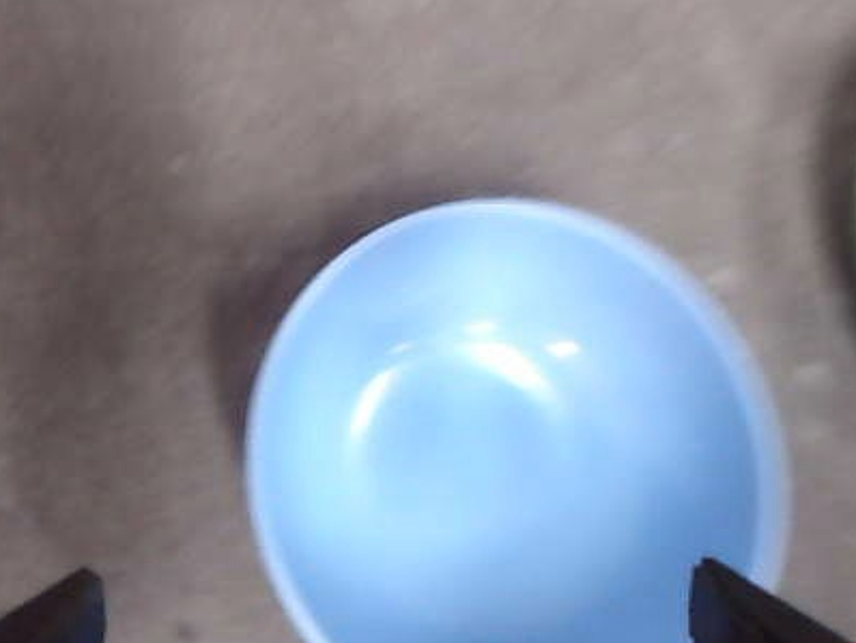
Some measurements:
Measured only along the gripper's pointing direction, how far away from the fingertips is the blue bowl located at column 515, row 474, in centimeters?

14.9 cm

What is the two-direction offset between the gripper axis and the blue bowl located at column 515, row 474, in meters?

right: 0.032 m; down: 0.060 m

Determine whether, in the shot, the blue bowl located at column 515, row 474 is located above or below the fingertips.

above

